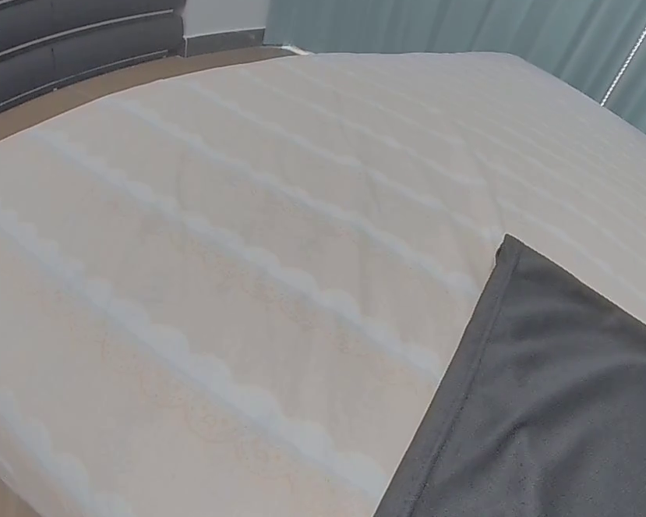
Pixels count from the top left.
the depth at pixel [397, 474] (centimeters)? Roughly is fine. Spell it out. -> sixteen centimetres
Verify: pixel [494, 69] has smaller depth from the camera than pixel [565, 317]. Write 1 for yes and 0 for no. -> 0
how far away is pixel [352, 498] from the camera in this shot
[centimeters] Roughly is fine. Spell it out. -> fifteen centimetres
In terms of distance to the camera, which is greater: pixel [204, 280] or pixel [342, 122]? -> pixel [342, 122]
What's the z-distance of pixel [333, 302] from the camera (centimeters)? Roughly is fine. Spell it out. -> twenty-four centimetres
